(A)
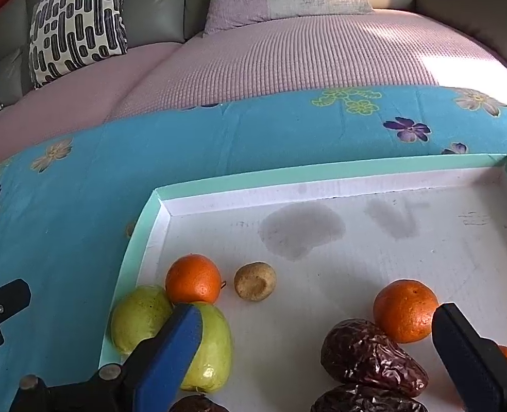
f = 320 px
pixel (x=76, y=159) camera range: 39 cm
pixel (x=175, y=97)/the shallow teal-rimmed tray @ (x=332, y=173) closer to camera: the shallow teal-rimmed tray @ (x=332, y=173)
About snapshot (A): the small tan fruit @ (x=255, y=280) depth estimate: 18 cm
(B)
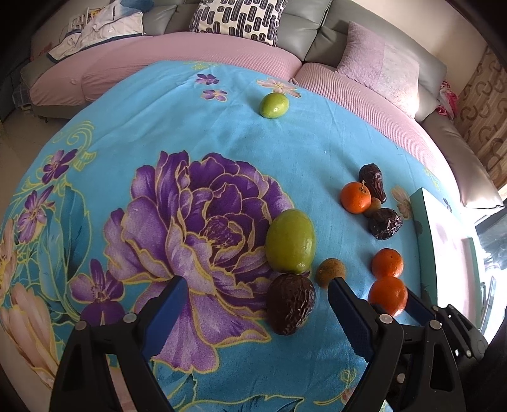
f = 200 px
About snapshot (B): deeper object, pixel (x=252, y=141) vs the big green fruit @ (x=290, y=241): pixel (x=252, y=141)
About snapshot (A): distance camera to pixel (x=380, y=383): 12 cm
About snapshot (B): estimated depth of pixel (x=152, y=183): 15 cm
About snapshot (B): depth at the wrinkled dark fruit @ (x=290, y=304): 12 cm
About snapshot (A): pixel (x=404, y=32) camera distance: 47 cm
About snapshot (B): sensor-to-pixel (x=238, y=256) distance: 15 cm
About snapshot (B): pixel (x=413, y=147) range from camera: 39 cm
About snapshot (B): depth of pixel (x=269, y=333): 13 cm
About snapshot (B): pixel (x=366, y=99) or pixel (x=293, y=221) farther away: pixel (x=366, y=99)
